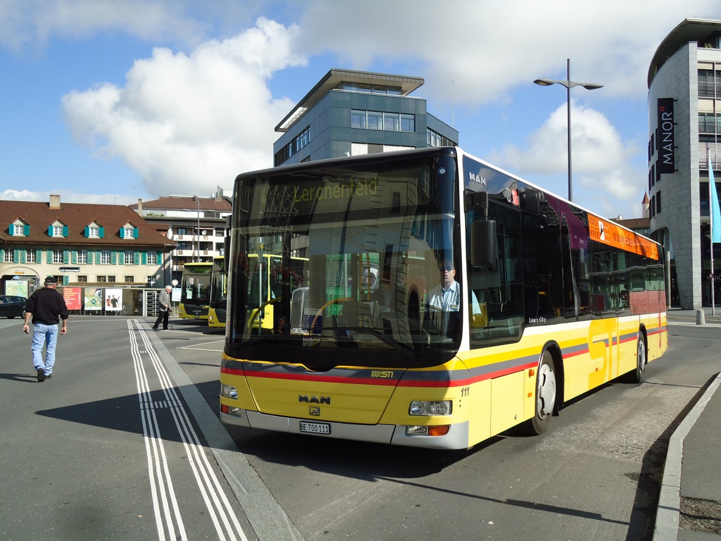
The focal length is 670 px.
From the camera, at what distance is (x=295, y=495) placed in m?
5.34

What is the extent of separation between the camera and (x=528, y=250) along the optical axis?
7.41 m

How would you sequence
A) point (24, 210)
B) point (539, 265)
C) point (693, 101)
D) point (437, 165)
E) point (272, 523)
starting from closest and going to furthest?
point (272, 523) → point (437, 165) → point (539, 265) → point (693, 101) → point (24, 210)

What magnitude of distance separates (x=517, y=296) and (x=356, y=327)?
1.87 metres

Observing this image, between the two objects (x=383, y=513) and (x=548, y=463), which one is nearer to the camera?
(x=383, y=513)

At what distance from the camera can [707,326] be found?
32656mm

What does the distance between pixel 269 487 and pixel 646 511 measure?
2.96 meters

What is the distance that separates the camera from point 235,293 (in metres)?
6.85

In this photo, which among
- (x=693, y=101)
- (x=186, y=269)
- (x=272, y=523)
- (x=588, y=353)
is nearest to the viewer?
(x=272, y=523)

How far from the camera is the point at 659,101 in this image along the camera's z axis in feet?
194

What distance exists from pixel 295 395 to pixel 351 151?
164 feet

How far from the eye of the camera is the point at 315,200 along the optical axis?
6527mm

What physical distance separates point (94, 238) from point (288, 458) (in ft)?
252

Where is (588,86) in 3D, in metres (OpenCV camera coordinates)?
(8.19, -6.59, 24.05)

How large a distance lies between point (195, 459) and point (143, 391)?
5.10 m

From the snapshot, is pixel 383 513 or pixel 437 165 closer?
pixel 383 513

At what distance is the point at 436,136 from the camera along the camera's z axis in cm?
6203

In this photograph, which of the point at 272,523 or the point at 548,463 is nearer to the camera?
the point at 272,523

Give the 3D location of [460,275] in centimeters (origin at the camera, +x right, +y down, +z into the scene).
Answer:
(87, 4, 582)

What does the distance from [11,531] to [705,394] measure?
31.1 feet

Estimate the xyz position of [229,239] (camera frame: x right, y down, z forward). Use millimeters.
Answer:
(-1413, -335, 7242)

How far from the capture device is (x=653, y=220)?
66.9m

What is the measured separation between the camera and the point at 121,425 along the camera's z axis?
325 inches
